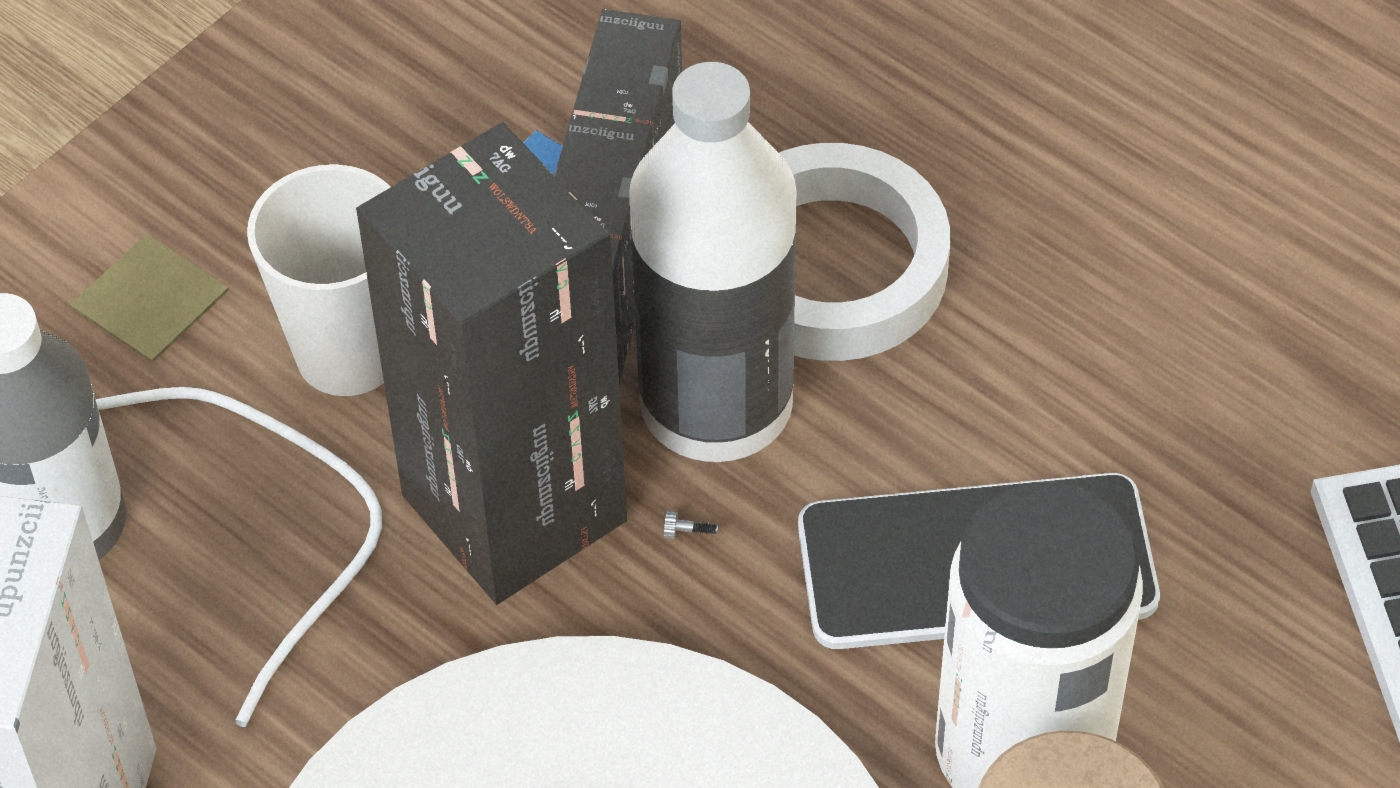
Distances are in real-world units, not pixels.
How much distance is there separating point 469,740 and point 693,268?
212 mm

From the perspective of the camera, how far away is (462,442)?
130.8 cm

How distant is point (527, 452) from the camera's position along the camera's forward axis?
1.32 m

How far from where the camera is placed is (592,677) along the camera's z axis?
1.35m

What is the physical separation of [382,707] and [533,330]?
182 millimetres

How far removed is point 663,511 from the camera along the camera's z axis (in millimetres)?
1420

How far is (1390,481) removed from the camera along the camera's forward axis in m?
1.40

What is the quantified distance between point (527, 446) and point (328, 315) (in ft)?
0.42

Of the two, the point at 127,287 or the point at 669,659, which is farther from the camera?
the point at 127,287

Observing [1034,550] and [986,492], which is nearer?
[1034,550]

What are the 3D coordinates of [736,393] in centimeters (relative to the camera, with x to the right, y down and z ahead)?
(1.5, 0.0, 139.4)

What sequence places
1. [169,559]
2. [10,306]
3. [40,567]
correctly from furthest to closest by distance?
1. [169,559]
2. [10,306]
3. [40,567]

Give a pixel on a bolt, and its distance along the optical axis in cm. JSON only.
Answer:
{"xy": [685, 526], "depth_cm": 140.6}

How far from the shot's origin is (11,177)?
2551 mm

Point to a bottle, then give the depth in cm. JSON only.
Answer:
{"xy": [714, 274], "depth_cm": 132.3}

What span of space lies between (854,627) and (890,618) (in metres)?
0.02

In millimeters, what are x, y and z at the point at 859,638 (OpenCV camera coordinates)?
(66, 101, 1374)

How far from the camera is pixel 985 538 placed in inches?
48.48

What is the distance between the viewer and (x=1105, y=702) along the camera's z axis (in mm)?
1265
